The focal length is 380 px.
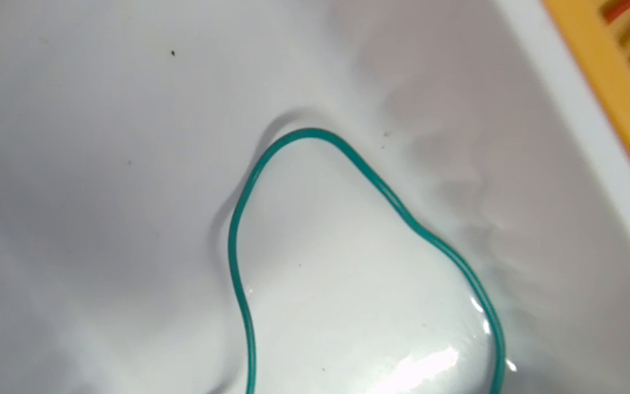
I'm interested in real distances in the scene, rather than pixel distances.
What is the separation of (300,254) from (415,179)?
0.143 feet

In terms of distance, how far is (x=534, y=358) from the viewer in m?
0.14

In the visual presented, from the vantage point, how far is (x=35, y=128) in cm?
12.3

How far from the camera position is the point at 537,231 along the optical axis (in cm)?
10.5

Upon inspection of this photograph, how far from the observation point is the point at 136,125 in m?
0.13

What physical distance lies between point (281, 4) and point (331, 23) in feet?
0.06

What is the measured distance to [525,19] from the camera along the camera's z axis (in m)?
0.08

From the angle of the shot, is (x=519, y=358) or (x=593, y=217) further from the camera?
(x=519, y=358)

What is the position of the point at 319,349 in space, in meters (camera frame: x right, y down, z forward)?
(0.001, 0.053, 0.141)

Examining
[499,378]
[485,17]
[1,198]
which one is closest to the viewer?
[485,17]

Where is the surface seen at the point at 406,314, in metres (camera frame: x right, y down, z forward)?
(0.031, 0.040, 0.143)

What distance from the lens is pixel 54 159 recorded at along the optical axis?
0.409ft

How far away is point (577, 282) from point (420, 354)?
0.06 meters

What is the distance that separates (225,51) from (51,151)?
7.0 centimetres

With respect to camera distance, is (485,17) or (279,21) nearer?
(485,17)

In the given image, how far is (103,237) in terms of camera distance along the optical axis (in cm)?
12.9

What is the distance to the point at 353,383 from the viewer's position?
0.14m

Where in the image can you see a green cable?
[240, 290]
